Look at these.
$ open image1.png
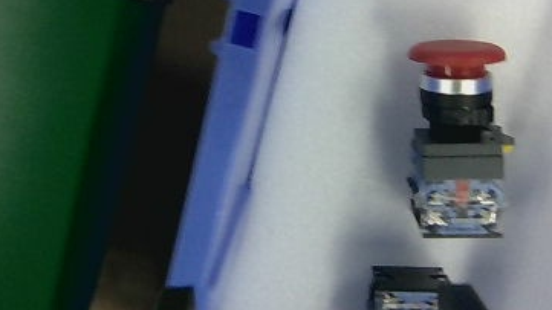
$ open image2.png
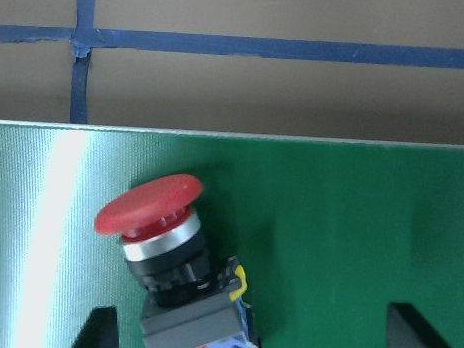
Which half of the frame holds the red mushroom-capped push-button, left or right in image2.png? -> left
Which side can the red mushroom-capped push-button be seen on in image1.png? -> right
